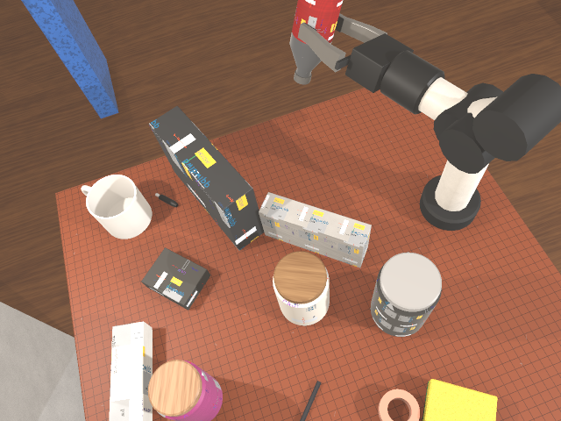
The distance between the camera and the spot at <477, 417> comes out to 24.3 inches.
When the box seen at <176, 278> and the jar seen at <184, 392> are compared by distance to the camera, the closer is the jar.
Taking depth into account, the jar seen at <184, 392> and the box seen at <176, 278> are 8.6 inches apart.
The depth of the spot at <547, 66> is 72.1 inches.
Of the spot at <190, 103> and the spot at <219, 347>, the shallower in depth is the spot at <219, 347>.
The image puts the spot at <106, 181> at a depth of 31.5 inches.
